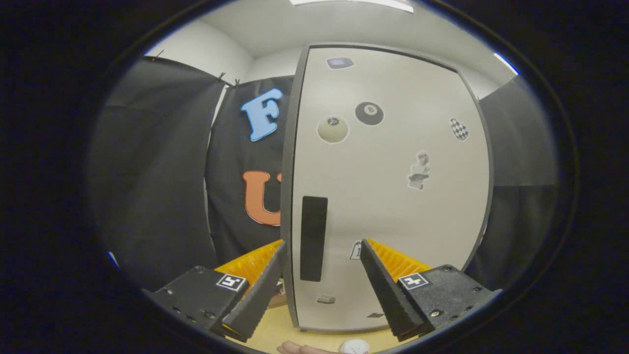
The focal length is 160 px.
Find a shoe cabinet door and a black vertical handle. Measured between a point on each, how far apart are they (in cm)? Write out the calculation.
Shoe cabinet door: at (393, 196), depth ≈ 21.2 cm
Black vertical handle: at (313, 238), depth ≈ 22.9 cm
Gap in the image plane ≈ 13.5 cm
Depth gap = 22.9 - 21.2 = 1.7 cm
Straight-line distance = √(gap in the image plane² + depth gap²) = √(13.5² + 1.7²) = 13.6 cm
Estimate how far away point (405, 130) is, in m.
0.208
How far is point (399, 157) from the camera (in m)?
0.211
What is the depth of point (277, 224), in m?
0.846
